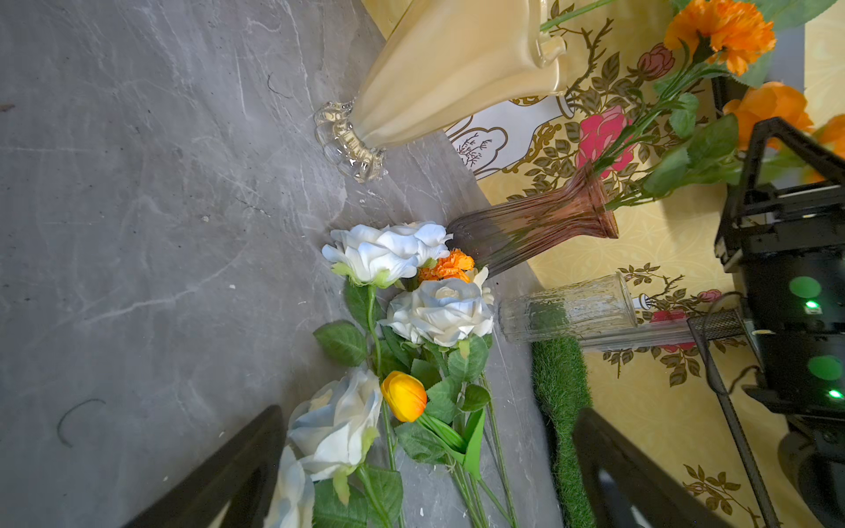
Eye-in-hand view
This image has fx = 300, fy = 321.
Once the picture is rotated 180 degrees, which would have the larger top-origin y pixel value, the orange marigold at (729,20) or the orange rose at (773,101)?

the orange marigold

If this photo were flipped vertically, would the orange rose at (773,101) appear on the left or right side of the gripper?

right

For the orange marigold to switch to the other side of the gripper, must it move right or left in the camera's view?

left

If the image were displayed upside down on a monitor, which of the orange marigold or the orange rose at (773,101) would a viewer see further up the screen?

the orange rose

